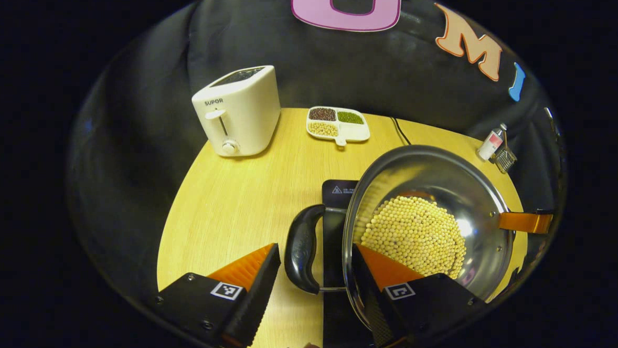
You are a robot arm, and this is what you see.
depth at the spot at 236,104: 208 mm.
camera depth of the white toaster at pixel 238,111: 218 mm.
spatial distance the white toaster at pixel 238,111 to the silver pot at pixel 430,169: 288 mm.
